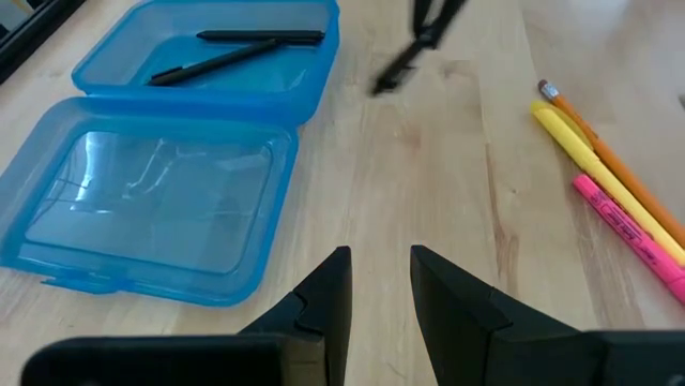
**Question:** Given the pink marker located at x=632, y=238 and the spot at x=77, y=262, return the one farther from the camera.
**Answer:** The spot at x=77, y=262 lies farther out.

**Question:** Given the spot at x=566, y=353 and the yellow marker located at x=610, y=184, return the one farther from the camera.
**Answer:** The yellow marker located at x=610, y=184 lies farther out.

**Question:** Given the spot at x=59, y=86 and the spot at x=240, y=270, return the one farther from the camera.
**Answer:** The spot at x=59, y=86 lies farther out.

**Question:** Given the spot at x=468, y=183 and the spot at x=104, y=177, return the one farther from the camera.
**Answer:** The spot at x=104, y=177 lies farther out.

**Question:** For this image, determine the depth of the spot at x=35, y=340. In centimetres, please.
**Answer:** 20.4 centimeters from the camera.

